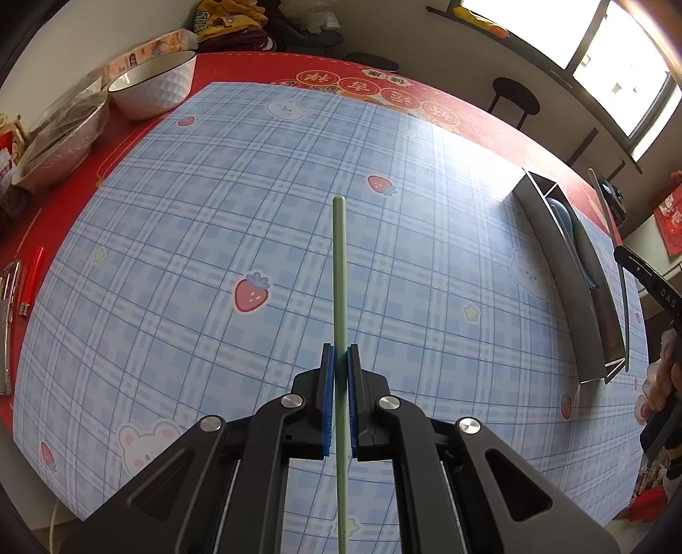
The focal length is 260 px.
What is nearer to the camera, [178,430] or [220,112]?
[178,430]

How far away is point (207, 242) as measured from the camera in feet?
0.61

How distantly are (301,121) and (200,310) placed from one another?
0.25 m

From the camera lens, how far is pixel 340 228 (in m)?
0.14

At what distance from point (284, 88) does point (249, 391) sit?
1.303 feet

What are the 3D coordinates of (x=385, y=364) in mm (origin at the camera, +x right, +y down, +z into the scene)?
(31, 55, 170)

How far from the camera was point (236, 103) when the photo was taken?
278mm

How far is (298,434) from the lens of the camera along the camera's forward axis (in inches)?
2.50

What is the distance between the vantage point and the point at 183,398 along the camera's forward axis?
137 millimetres

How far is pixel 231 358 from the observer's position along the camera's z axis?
15.5 centimetres

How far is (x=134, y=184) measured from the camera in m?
0.20

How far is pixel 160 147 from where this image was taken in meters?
0.23

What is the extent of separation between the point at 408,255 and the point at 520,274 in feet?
0.44

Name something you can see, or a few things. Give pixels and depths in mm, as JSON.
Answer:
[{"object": "blue mat", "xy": [171, 213], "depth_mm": 192}]

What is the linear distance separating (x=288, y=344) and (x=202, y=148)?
0.758ft

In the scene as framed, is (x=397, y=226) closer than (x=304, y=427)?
No

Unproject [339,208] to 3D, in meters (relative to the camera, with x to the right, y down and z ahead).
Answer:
(0.000, -0.042, 0.143)

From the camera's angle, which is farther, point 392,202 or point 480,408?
point 392,202
